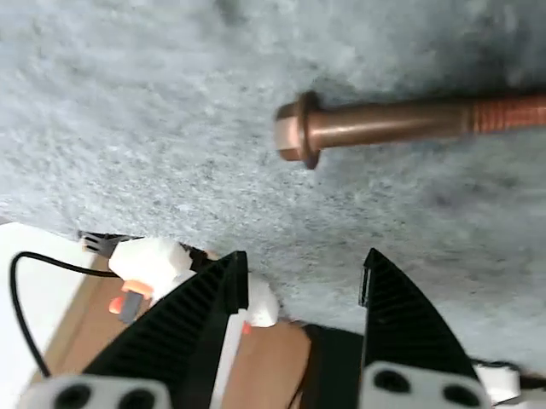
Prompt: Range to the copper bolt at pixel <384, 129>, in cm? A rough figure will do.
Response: 10cm

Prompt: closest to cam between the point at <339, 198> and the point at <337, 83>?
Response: The point at <337, 83>

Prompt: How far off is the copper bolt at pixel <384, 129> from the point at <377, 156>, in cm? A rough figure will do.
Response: 3cm

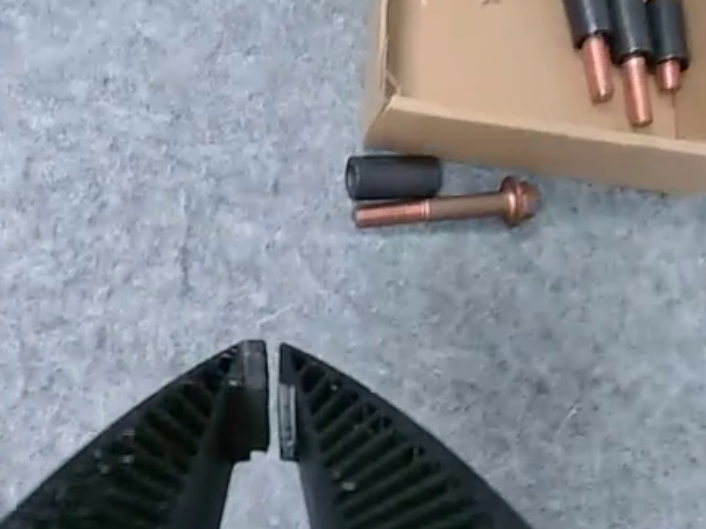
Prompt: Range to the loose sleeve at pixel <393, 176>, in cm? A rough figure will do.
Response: 30cm

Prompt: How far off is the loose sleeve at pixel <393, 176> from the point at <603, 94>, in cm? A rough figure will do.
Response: 11cm

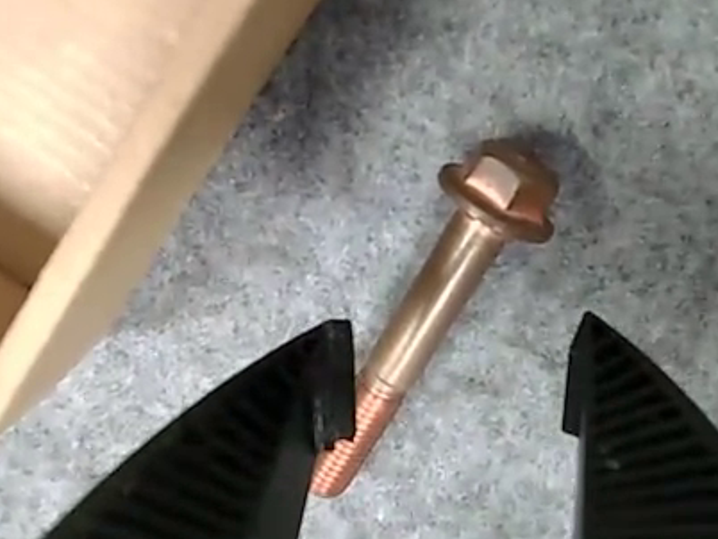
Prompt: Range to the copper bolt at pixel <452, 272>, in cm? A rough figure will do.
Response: 15cm

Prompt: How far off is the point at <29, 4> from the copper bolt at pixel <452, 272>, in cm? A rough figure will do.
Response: 9cm

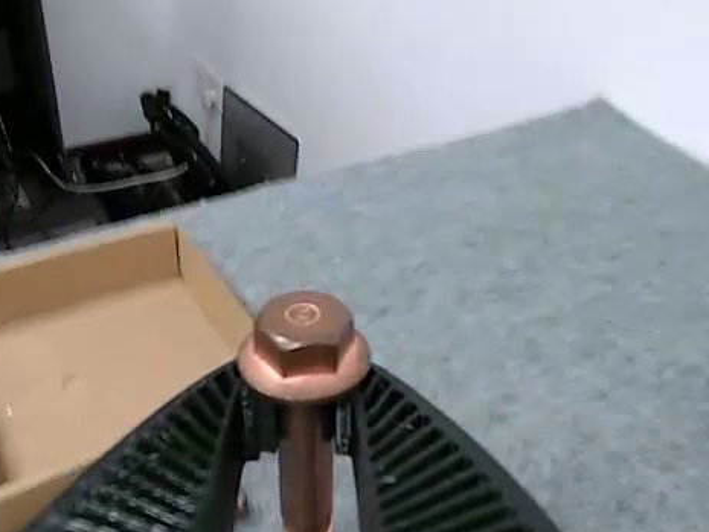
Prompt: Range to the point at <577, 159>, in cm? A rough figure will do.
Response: 65cm

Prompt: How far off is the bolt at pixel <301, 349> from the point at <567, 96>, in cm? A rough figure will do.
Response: 72cm

